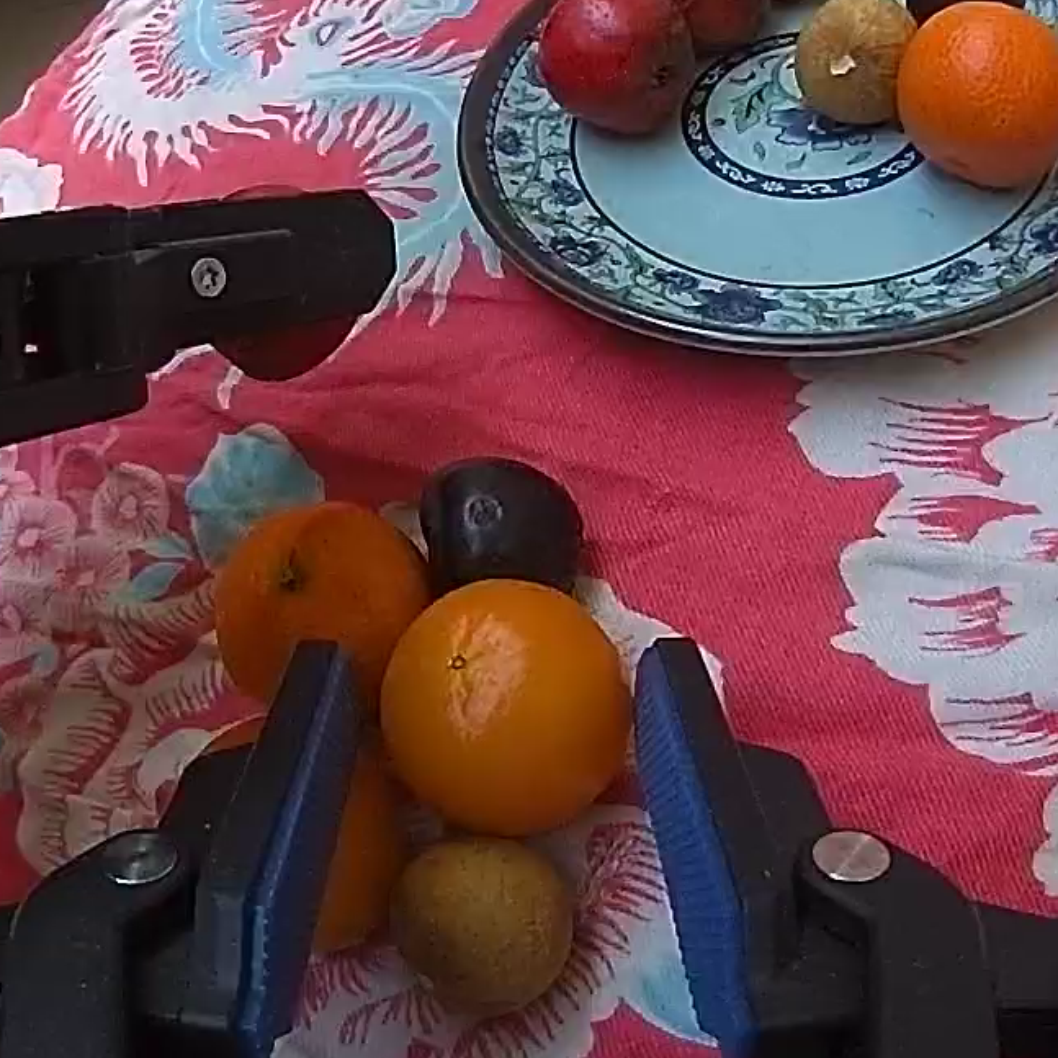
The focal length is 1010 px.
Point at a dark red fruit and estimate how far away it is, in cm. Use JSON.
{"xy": [612, 51], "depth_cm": 18.9}
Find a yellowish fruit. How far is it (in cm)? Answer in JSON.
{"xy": [476, 908], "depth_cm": 11.1}
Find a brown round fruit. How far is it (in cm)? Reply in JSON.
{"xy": [857, 36], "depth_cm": 17.2}
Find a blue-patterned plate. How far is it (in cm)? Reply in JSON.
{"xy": [775, 228], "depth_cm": 18.2}
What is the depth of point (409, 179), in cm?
22.9
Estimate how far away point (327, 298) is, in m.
0.139
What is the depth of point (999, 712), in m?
0.122
